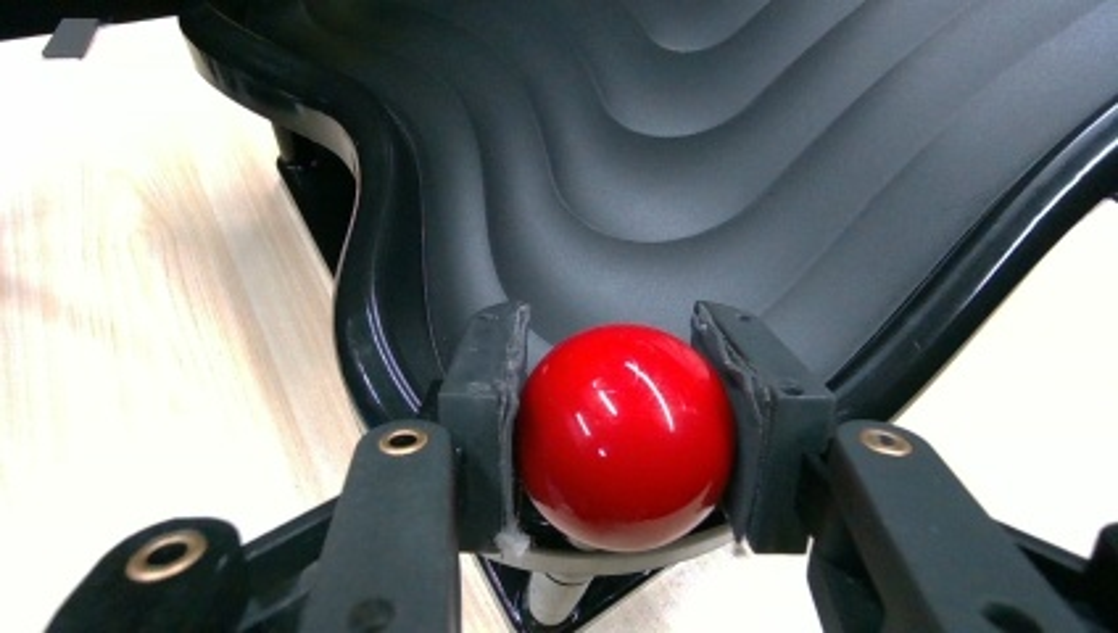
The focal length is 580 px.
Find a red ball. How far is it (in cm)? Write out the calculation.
Position in the image: (626, 418)
Opposite edges: (624, 325), (624, 549)
Size in pixels = 549 - 325 = 224 px
Real size ≈ 3.2 cm
Distance from the camera = focal length × real size / size in pixels = 580 × 3.2 / 224 = 8.3 cm
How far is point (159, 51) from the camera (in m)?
0.364
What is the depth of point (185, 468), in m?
0.209
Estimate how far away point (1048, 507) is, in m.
0.234
